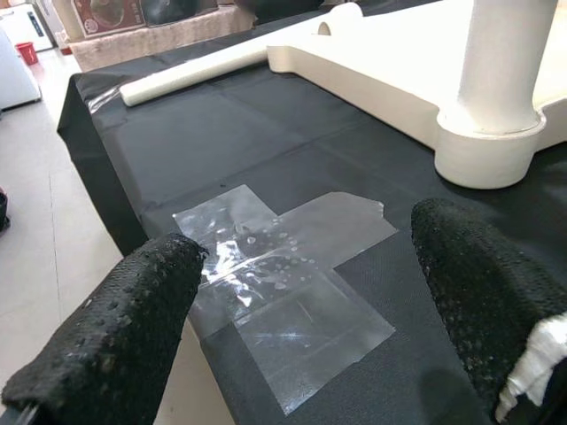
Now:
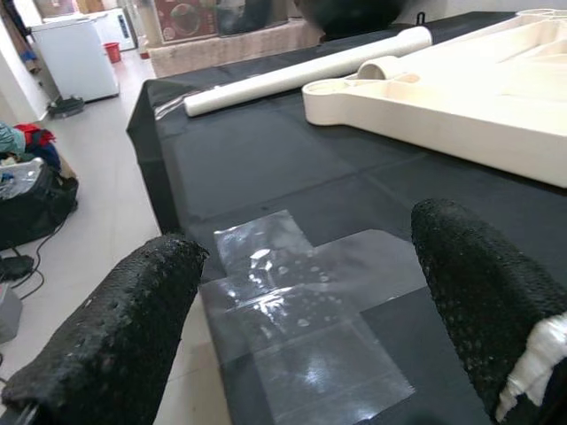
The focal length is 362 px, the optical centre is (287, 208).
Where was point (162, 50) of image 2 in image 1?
[85, 45]
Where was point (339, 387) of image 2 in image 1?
[325, 338]
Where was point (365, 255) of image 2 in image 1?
[330, 216]
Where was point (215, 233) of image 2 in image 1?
[175, 215]
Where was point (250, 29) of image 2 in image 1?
[179, 18]
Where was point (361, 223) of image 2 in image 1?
[322, 187]
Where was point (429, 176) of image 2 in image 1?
[379, 138]
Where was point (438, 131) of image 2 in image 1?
[383, 95]
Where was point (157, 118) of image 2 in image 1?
[92, 111]
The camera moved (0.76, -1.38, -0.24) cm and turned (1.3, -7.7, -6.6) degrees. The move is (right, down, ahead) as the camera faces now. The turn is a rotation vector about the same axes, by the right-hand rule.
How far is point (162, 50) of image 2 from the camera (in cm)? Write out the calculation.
Match in image 1: (85, 45)
Lens distortion: small
Without the rotation = (85, 45) rotated by (-1.3, 7.7, 6.6) degrees = (164, 46)
Shift in y = 46 - 50 = -4 px, too small to triangulate
Estimated depth: about 106.9 cm
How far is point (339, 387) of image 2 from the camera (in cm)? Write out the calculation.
Match in image 1: (325, 338)
Lens distortion: small
Without the rotation = (325, 338) rotated by (-1.3, 7.7, 6.6) degrees = (359, 357)
Shift in y = 357 - 387 = -30 px
Pixels from centre = 357 - 208 = 149 px
Depth = (focal length * move down - pixels from centre * move ahead) / shift = (362 * (-1.38) - 149 * (-0.24)) / (-30) = (-499.56 - (-35.76)) / (-30) = -463.8 / (-30) = 15.5 cm
